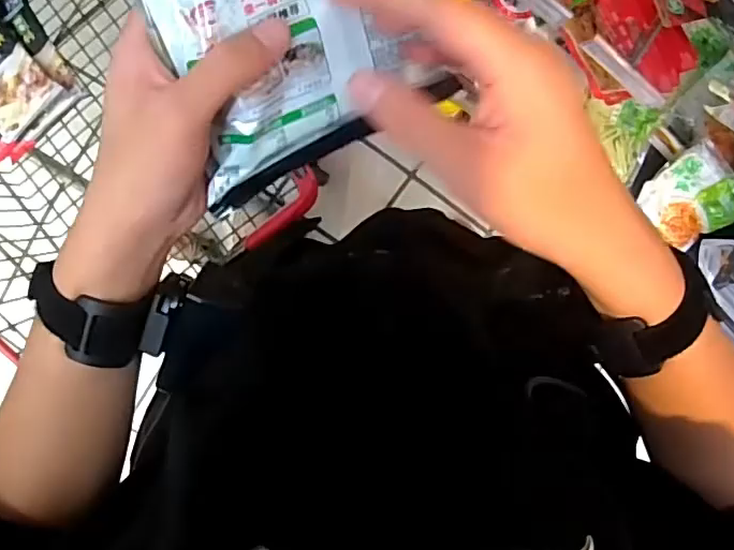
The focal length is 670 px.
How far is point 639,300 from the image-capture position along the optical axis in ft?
0.852

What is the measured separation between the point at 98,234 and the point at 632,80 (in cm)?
57.1

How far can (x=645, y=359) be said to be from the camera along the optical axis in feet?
0.901

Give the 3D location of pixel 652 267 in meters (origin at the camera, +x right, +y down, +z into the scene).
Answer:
(0.118, -0.006, 0.258)

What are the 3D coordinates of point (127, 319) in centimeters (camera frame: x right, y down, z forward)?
(-11.4, 1.9, 30.3)

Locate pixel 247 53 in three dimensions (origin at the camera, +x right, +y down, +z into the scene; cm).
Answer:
(-4.6, -8.9, 25.2)

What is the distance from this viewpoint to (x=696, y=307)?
26.2 cm

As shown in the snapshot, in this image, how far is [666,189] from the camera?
0.966 m

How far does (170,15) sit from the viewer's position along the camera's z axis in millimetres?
250

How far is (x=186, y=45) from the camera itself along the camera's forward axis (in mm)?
258

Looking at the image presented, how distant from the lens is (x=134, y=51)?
260 mm

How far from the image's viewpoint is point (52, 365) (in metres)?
0.303

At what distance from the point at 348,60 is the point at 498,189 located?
0.099m

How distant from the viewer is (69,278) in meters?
0.282
